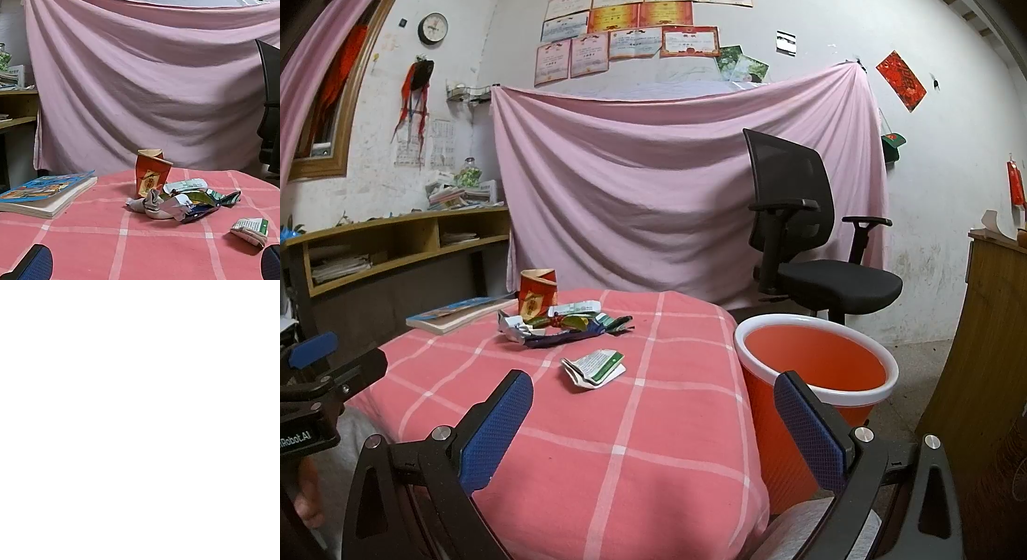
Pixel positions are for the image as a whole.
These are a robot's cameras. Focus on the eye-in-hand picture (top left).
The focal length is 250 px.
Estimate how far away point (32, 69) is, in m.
1.101
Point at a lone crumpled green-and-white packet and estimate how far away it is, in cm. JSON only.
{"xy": [251, 230], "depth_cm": 27.8}
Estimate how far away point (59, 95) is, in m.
1.132
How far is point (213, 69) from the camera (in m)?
1.159
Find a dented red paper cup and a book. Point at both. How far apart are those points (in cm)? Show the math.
Dented red paper cup: pixel (151, 174), depth ≈ 40.2 cm
Book: pixel (43, 193), depth ≈ 37.3 cm
Gap across the image ≈ 17.6 cm
Depth gap = 40.2 - 37.3 = 2.9 cm
Total distance = sqrt(gap across the image^2 + depth gap^2) = sqrt(17.6^2 + 2.9^2) = 17.8 cm
